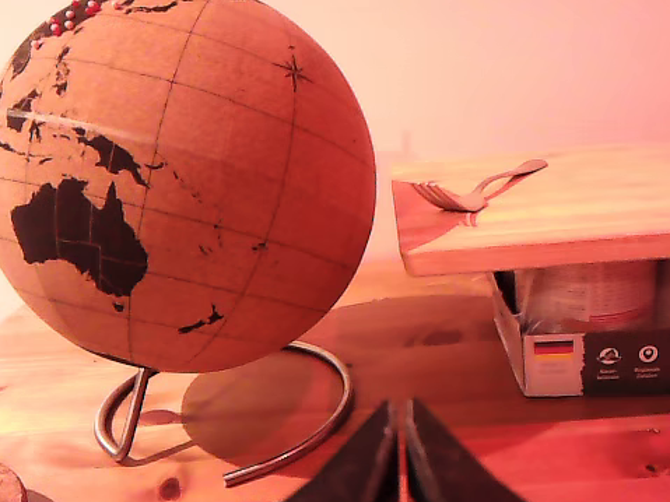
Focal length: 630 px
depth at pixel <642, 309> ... 43 cm
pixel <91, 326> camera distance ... 38 cm
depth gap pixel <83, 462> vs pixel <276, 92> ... 10 cm
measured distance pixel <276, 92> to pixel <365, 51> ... 42 cm
